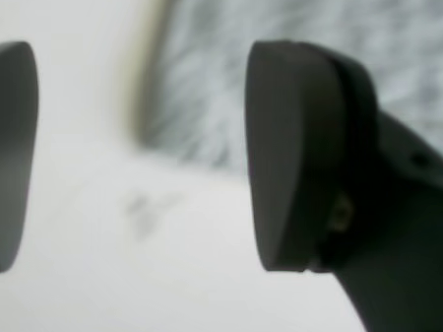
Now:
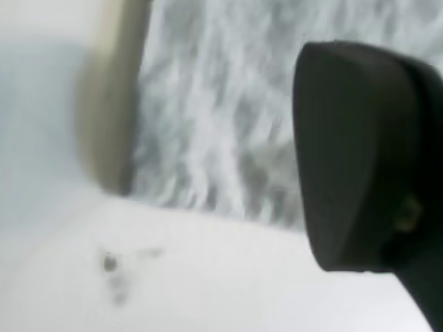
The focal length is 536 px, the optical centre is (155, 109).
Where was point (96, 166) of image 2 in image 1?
[131, 124]
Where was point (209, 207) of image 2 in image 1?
[221, 165]
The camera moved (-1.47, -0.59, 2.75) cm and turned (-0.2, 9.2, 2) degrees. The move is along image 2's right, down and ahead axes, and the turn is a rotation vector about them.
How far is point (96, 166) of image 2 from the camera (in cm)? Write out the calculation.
Match in image 1: (131, 124)
Lens distortion: small
Corrected for the turn = (131, 124) rotated by (0.2, -9.2, -2) degrees = (44, 125)
Shift in x = 44 - 96 = -52 px
Pixels from centre = 44 - 155 = -111 px
Depth = (focal length · move right - pixels from centre · move ahead) / shift = (536 · (-1.47) - (-111) · 2.75) / (-52) = (-787.92 - (-305.25)) / (-52) = -482.67 / (-52) = 9.3 cm
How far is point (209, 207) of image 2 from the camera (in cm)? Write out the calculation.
Match in image 1: (221, 165)
Lens distortion: small
Corrected for the turn = (221, 165) rotated by (0.2, -9.2, -2) degrees = (136, 162)
Shift in x = 136 - 209 = -73 px
Pixels from centre = 136 - 155 = -19 px
Depth = (focal length · move right - pixels from centre · move ahead) / shift = (536 · (-1.47) - (-19) · 2.75) / (-73) = (-787.92 - (-52.25)) / (-73) = -735.67 / (-73) = 10.1 cm
